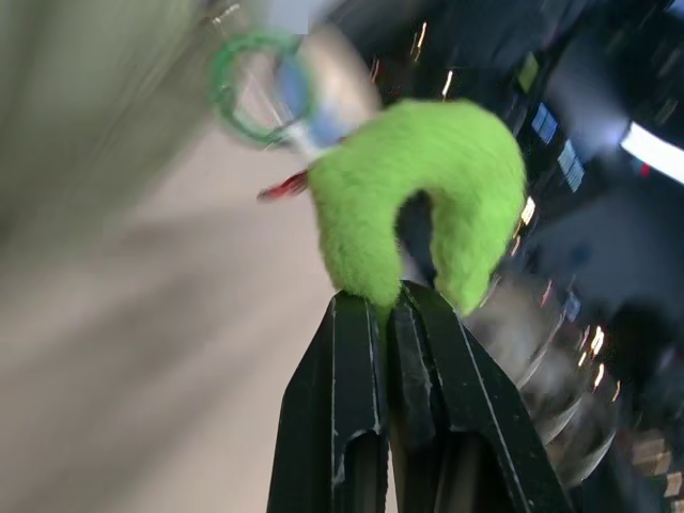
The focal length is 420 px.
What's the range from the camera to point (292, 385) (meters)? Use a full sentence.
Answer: The z-distance from the camera to point (292, 385) is 0.066 meters.
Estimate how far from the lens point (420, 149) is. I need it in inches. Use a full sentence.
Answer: In camera coordinates, point (420, 149) has a depth of 3.2 inches.
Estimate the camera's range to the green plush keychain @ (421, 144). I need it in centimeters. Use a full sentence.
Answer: From the viewpoint of this photo, the green plush keychain @ (421, 144) is 8.2 centimeters away.
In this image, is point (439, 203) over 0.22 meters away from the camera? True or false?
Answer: False.
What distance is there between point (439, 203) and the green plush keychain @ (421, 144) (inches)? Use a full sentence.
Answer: A straight line from point (439, 203) to the green plush keychain @ (421, 144) would be 0.6 inches long.
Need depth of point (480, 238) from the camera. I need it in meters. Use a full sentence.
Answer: Point (480, 238) has a depth from the camera of 0.092 meters.
